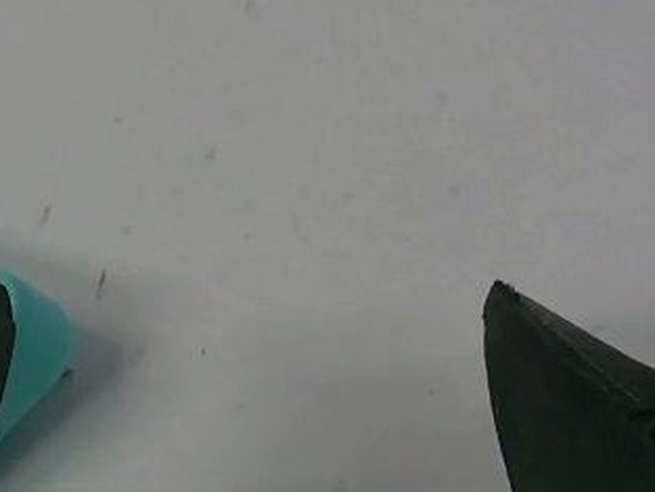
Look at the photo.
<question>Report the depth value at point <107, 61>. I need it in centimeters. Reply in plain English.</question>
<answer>The distance between the lens and point <107, 61> is 31.8 cm.</answer>
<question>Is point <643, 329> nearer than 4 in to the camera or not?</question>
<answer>no</answer>
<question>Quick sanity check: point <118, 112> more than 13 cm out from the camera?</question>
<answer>yes</answer>
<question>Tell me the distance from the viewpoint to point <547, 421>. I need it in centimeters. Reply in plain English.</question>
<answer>Point <547, 421> appears at a camera distance of 11.7 cm.</answer>
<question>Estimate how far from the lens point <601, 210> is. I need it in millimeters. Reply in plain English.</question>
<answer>The range from the camera to point <601, 210> is 274 mm.</answer>
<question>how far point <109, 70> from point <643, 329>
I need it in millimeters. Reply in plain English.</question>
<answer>Straight-line distance, point <109, 70> to point <643, 329>: 212 mm.</answer>
